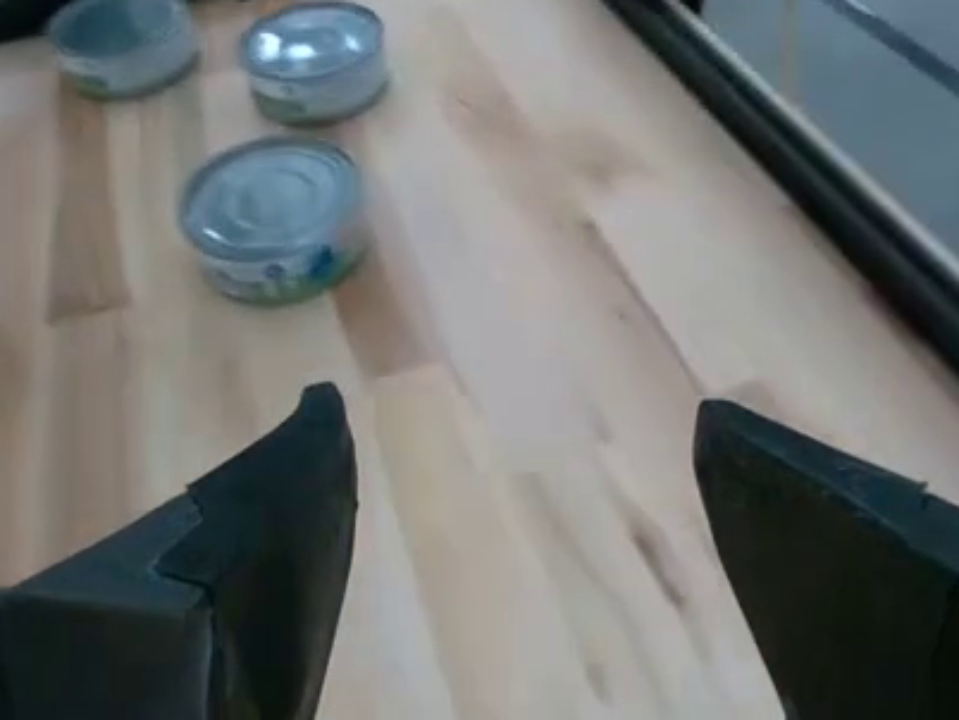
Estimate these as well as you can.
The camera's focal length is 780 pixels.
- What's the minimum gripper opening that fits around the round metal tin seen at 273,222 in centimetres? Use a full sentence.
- The true width of the round metal tin seen at 273,222 is 8.0 cm.
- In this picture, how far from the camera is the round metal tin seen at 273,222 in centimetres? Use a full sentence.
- The estimated depth of the round metal tin seen at 273,222 from the camera is 35.0 cm.
